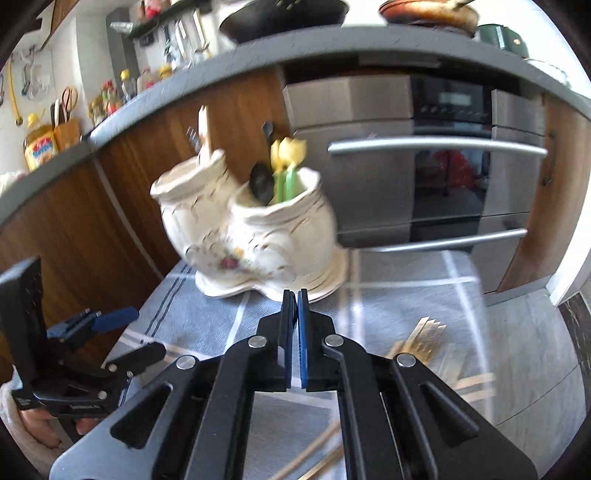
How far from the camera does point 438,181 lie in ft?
1.17

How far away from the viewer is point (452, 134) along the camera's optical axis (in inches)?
11.62

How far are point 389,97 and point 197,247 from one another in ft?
1.14

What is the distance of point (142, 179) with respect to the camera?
412mm

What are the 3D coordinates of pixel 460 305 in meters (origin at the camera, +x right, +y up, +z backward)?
(0.170, -0.064, -0.177)

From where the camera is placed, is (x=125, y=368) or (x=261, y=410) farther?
(x=261, y=410)

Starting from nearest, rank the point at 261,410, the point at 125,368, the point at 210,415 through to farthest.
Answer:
the point at 210,415 → the point at 125,368 → the point at 261,410

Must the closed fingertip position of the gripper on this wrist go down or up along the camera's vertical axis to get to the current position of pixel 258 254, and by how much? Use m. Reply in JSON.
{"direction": "up", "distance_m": 0.027}

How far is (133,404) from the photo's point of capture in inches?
1.65

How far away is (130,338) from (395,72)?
64.7 centimetres

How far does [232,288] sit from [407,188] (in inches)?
13.62

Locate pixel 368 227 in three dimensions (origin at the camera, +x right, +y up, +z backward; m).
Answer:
(0.154, 0.029, -0.442)

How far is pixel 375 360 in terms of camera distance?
0.07m

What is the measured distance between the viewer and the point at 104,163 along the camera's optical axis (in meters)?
0.39

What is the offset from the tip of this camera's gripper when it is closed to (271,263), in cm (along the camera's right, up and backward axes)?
(-1.9, 1.9, -5.7)

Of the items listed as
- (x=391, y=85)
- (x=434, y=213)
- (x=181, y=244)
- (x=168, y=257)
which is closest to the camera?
(x=181, y=244)

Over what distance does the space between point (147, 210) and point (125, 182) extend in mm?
90

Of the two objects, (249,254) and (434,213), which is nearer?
(249,254)

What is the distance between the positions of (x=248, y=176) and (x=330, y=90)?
8.22 inches

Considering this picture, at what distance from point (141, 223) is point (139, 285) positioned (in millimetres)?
175

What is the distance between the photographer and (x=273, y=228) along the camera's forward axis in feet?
0.57

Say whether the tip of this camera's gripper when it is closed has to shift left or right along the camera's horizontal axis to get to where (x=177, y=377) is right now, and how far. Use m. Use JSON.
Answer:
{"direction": "left", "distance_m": 0.038}

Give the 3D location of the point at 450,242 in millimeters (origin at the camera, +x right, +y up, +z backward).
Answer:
(326, 0, -388)

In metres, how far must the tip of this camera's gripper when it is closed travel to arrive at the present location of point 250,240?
0.07

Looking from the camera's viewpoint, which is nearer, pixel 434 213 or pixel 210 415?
pixel 210 415

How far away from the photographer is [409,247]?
0.41 m

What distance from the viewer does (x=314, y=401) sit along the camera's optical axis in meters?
0.15
